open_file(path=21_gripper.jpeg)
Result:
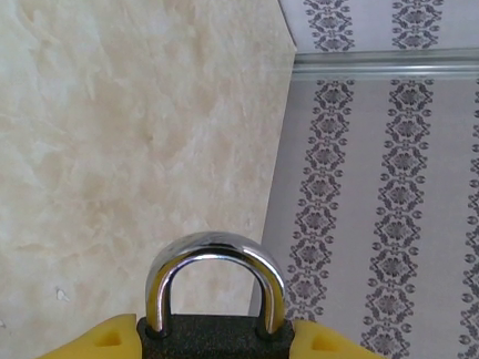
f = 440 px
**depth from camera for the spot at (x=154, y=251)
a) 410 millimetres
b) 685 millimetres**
a)

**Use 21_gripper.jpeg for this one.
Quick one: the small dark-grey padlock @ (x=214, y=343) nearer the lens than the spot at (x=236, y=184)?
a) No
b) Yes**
b)

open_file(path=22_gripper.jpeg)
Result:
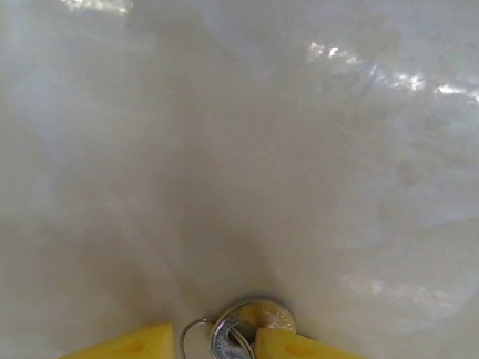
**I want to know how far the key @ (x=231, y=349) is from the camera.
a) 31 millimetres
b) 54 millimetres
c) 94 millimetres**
c)

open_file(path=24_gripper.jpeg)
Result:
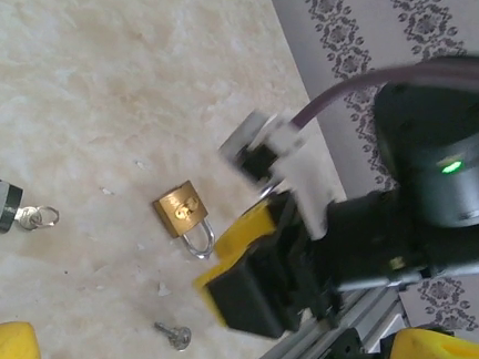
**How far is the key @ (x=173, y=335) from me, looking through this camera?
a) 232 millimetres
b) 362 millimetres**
b)

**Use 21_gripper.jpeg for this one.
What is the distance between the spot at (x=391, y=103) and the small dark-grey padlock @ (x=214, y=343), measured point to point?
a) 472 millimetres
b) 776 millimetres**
b)

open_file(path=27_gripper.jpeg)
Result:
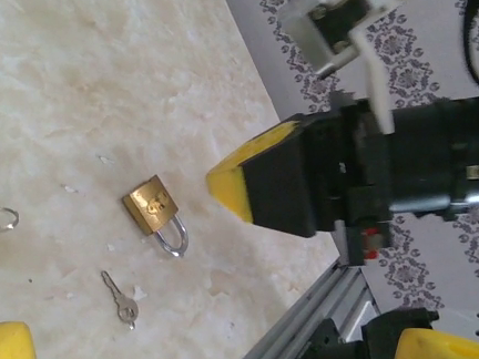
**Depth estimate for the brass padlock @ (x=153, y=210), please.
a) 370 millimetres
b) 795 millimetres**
a)

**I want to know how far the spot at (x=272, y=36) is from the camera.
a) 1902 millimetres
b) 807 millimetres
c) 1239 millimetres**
b)

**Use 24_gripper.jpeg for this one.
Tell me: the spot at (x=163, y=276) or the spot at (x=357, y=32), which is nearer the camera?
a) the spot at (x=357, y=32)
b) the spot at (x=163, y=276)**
b)

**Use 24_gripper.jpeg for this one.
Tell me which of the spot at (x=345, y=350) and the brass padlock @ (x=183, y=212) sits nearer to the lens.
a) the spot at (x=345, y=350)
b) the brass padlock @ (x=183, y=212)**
b)

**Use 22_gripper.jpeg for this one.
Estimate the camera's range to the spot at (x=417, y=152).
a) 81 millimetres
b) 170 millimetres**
a)

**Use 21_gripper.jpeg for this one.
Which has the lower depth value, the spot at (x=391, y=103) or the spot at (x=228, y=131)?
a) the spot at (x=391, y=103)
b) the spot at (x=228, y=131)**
b)

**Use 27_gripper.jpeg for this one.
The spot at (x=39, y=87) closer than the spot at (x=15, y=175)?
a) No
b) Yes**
a)

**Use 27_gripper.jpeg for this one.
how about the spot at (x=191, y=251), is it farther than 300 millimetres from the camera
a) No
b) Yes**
b)

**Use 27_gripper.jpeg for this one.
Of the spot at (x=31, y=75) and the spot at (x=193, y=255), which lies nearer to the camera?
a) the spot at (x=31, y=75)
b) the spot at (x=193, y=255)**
a)

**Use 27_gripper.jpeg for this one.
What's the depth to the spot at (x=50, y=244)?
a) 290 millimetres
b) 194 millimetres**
a)

